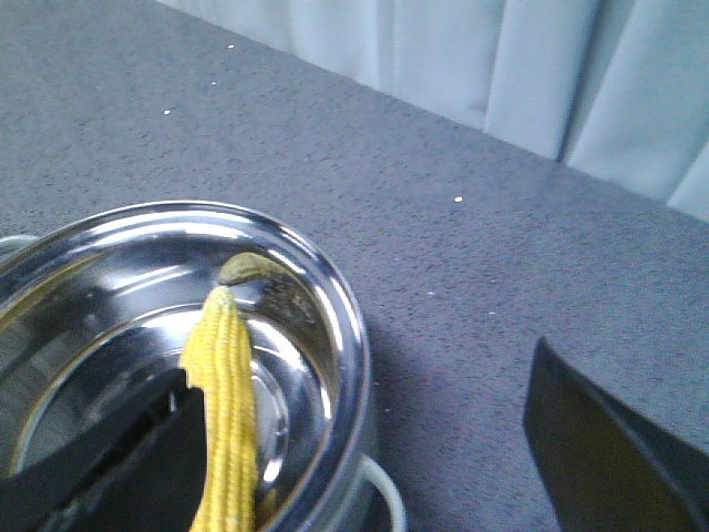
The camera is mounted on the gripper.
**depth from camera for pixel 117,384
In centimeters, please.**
36.6

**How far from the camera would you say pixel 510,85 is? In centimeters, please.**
53.0

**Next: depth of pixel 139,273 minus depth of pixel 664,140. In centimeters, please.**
-13.4

